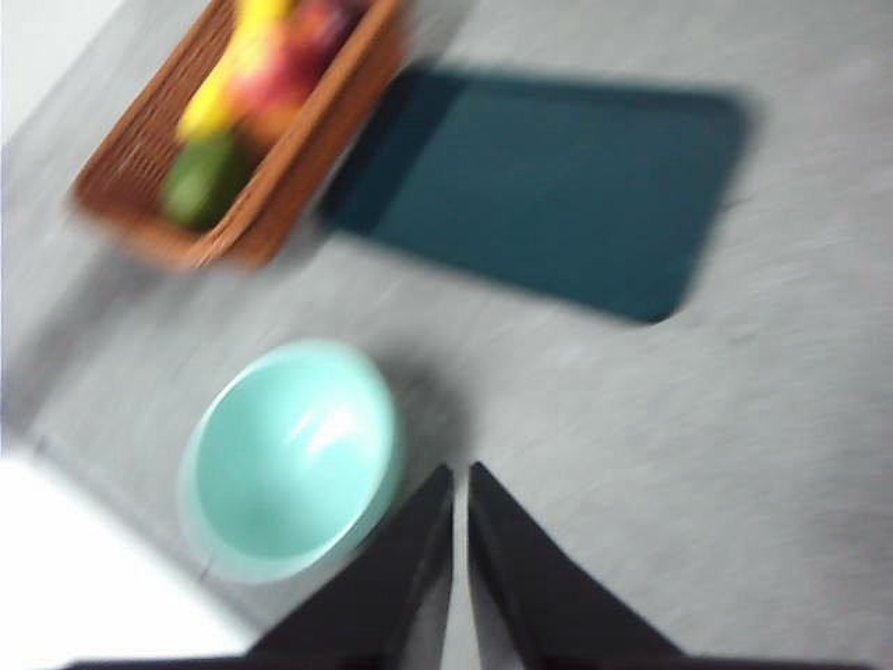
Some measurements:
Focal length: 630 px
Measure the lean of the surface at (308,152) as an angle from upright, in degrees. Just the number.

27

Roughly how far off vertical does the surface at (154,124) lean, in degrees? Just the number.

16

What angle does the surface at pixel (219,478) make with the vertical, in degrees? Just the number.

17

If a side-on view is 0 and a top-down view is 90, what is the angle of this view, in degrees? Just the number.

56

